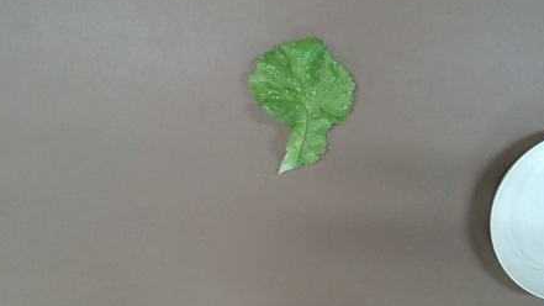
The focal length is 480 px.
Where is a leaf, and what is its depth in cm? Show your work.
Location: (300, 85)
Edges: (287, 44), (324, 151)
Apparent size = √((324 − 287)² + (151 − 44)²) = 113 px
Real size ≈ 14.2 cm
Distance = focal length × real size ÷ apparent size = 480 × 14.2 ÷ 113 = 60.3 cm
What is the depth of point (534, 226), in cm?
61.7
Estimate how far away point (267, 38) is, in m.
0.597
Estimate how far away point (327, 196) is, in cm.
62.7
